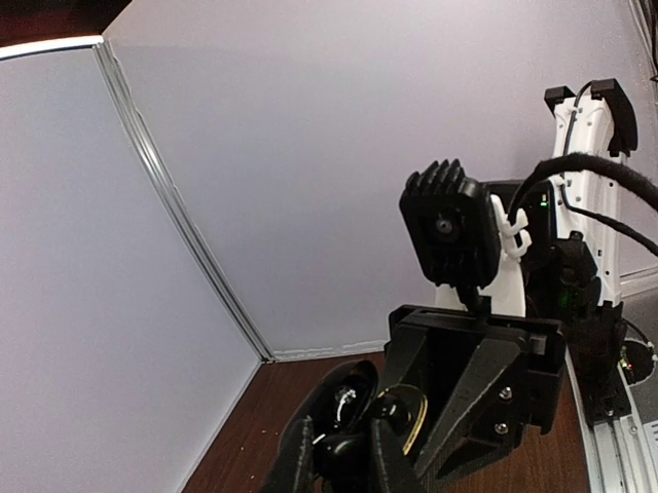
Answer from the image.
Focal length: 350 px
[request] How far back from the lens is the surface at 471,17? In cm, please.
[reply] About 43.1 centimeters from the camera.
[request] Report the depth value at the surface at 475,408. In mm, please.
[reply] Roughly 119 millimeters from the viewpoint.
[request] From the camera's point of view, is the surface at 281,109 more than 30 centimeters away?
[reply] Yes.
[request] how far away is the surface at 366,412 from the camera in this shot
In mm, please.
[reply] Looks like 114 millimeters.
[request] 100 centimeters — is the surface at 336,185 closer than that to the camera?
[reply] Yes.
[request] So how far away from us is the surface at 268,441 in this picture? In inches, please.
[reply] Around 23.9 inches.
